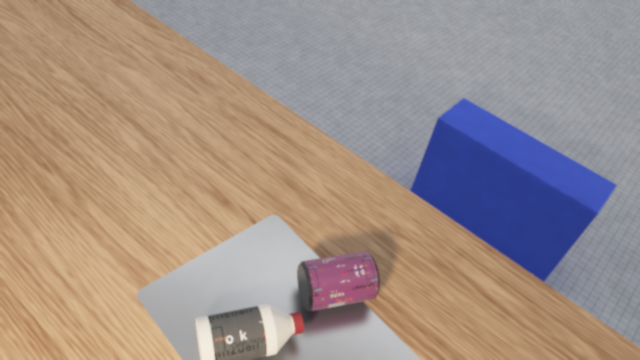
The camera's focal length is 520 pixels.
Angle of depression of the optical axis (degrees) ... 46 deg
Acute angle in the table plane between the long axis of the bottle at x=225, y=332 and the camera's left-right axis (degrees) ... 17 deg
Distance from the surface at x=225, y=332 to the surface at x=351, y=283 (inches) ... 8 in
